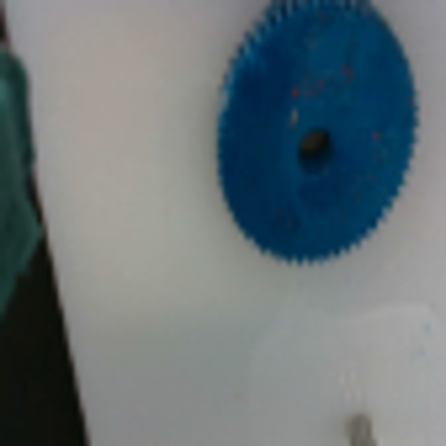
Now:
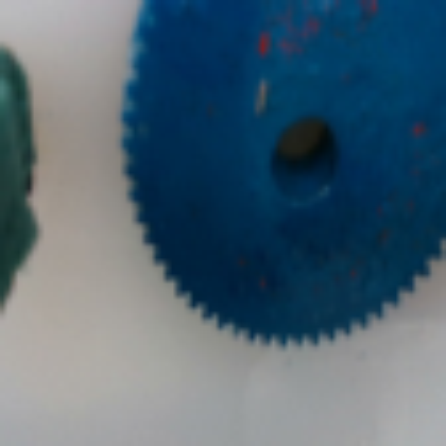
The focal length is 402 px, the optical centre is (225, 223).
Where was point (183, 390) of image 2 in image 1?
[201, 383]
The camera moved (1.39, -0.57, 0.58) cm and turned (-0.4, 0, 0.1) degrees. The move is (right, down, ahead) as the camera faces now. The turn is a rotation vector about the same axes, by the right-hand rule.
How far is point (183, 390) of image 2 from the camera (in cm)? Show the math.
Match in image 1: (201, 383)
Lens distortion: too large to triangulate
Estimated depth ≈ 28.9 cm
